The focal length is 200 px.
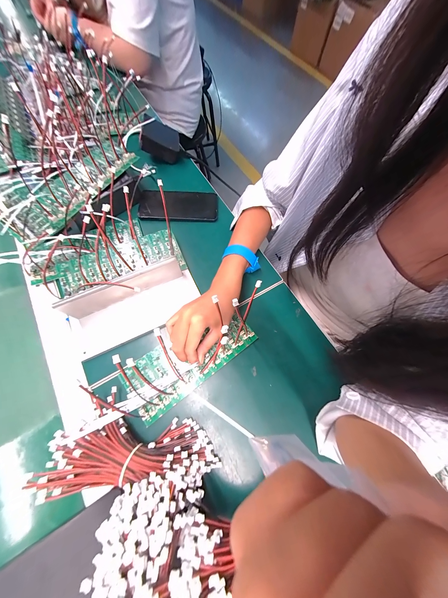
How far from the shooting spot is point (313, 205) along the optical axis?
308mm

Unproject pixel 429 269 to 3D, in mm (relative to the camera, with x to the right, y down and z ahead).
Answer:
(192, -27, 185)

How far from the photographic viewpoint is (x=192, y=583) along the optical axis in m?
0.159

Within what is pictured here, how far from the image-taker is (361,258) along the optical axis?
24.9cm

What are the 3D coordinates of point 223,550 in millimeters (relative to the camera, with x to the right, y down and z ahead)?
(0, 226, 177)

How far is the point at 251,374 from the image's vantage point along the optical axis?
29.7 centimetres

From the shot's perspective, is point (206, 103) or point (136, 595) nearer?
point (136, 595)

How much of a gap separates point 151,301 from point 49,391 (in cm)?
19.1

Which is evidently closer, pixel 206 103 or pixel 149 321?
pixel 149 321

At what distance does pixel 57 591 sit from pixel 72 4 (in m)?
1.125

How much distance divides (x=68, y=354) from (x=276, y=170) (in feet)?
1.364

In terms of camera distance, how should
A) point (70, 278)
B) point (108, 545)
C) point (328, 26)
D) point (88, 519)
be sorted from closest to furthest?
point (108, 545) → point (88, 519) → point (70, 278) → point (328, 26)

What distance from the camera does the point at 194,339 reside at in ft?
0.838

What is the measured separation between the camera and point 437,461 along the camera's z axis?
0.576 ft

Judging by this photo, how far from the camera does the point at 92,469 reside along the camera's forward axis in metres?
0.219

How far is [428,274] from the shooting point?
186 mm

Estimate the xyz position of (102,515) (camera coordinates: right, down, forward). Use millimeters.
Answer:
(-138, 245, 224)

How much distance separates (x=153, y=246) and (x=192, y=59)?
0.804 m

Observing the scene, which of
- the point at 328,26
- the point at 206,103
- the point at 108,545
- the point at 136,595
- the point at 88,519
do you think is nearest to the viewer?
the point at 136,595

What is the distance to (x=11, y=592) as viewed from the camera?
207 mm

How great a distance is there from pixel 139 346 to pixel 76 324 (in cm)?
10.5

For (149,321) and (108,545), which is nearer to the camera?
(108,545)

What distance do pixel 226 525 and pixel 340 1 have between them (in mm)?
3006
